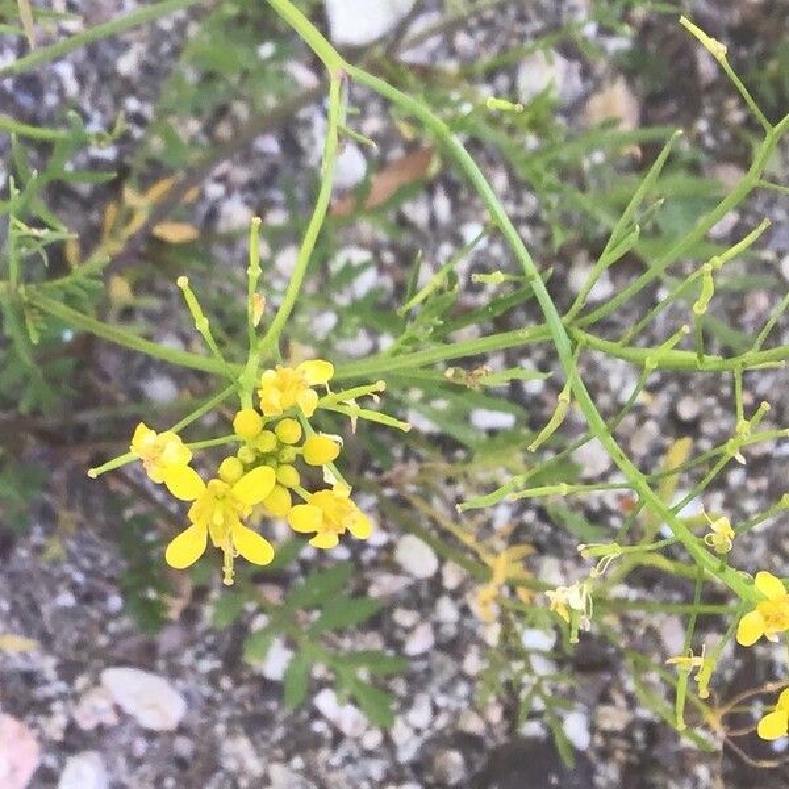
1. Give me the range from the camera to the yellow flower @ <220, 517>. (Unit: millimeters) A rough figure will do.
196
2. Give me the depth of point <768, 605>. (Unit: millimeters) A rough figure will do.
191
3. I want to know how far the yellow flower @ <220, 517> is from point <166, 451>. (Unit: millimeters) A rough figure will do.
13
